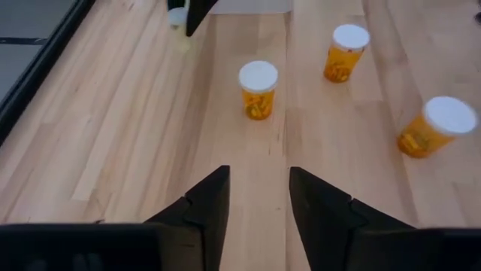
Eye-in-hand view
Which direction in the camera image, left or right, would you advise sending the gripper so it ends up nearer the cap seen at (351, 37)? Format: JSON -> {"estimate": "right"}
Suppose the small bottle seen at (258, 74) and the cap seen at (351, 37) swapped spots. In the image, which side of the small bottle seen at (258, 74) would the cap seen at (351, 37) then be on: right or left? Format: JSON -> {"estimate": "left"}
